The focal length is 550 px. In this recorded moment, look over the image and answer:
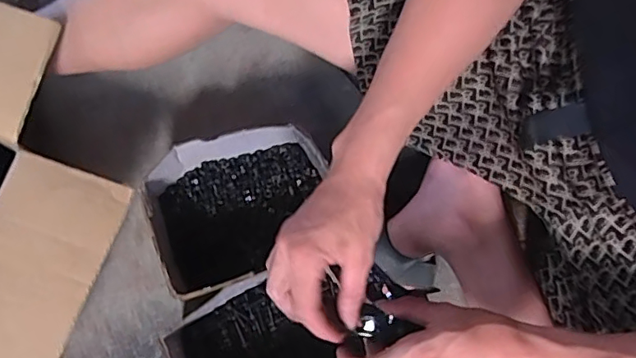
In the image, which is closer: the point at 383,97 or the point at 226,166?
the point at 383,97

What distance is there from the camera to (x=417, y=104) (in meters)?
0.437

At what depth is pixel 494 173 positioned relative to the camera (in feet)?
1.657

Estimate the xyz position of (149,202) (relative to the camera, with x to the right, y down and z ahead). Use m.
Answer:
(-0.187, 0.026, 0.610)

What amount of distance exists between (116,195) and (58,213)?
0.062m

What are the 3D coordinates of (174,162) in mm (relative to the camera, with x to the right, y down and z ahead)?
(-168, -19, 644)

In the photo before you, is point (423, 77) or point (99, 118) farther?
point (99, 118)

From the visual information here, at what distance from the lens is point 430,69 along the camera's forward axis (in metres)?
0.428

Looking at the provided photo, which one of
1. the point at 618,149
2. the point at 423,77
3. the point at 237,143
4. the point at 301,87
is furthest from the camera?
the point at 301,87

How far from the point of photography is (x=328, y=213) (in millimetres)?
425

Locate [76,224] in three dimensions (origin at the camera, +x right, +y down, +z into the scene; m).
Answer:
(-0.247, 0.047, 0.564)

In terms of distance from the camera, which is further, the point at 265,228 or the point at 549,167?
the point at 265,228

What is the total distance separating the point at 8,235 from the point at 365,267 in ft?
1.222

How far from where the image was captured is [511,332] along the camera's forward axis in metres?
0.414

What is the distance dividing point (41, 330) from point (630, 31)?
1.813 ft

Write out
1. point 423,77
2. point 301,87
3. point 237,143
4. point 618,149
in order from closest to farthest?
point 618,149 → point 423,77 → point 237,143 → point 301,87

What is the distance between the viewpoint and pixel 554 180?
0.469m

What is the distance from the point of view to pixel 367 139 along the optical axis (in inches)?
17.02

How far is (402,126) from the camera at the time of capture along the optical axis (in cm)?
43.8

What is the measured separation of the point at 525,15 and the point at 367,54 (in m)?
0.142

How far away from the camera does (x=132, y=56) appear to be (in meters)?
0.606

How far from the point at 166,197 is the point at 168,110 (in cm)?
12.8

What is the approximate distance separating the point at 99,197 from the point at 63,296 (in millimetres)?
104
